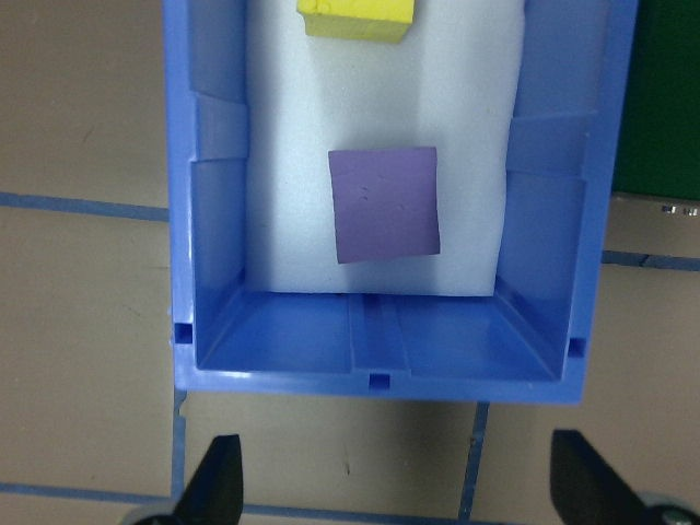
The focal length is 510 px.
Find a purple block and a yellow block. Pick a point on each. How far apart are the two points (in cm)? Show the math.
Purple block: pixel (385, 188), depth: about 27.8 cm
Yellow block: pixel (383, 21), depth: about 26.8 cm
Gap in the image plane: about 8.7 cm
Depth gap = 27.8 - 26.8 = 1.0 cm
Total distance = sqrt(gap in the image plane^2 + depth gap^2) = sqrt(8.7^2 + 1.0^2) = 8.8 cm
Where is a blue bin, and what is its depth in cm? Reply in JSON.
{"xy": [514, 345], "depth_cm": 28.5}
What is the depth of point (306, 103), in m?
0.315
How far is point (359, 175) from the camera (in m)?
0.276
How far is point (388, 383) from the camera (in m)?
0.243
